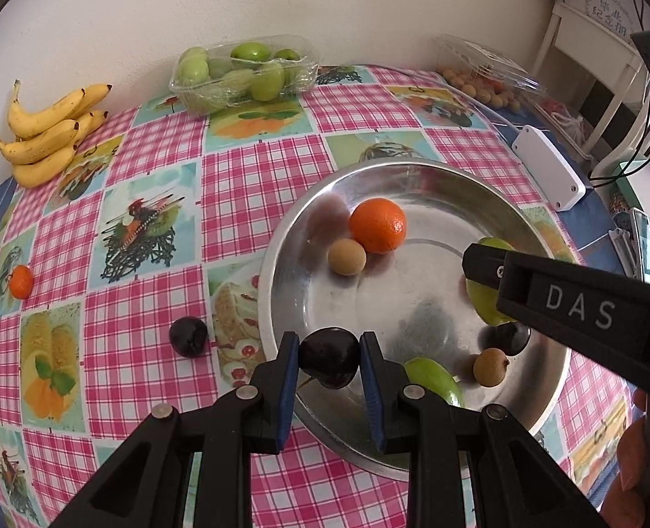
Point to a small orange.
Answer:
(20, 281)

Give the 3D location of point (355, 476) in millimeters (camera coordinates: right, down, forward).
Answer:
(19, 130, 134)

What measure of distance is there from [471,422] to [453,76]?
509mm

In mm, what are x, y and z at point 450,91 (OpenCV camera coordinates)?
(204, -283, 357)

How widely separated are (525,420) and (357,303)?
0.15 m

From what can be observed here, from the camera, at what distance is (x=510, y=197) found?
9.82 inches

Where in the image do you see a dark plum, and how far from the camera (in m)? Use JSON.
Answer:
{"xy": [511, 337], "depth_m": 0.158}

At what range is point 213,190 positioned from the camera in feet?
0.75

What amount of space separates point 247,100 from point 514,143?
0.35 meters

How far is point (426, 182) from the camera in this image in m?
0.22

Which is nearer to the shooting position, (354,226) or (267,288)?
(267,288)

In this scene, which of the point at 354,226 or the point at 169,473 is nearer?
the point at 169,473

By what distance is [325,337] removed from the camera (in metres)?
0.12

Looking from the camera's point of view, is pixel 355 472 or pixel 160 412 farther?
pixel 355 472

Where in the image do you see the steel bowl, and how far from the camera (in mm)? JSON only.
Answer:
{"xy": [282, 257], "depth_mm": 170}

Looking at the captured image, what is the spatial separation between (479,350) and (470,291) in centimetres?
7.1

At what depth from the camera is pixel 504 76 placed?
0.904 feet

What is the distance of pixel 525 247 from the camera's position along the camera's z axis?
19.6 centimetres

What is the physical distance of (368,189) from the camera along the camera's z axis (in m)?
0.21

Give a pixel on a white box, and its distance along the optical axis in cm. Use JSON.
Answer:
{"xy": [548, 173], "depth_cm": 25.0}

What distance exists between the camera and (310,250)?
0.19m
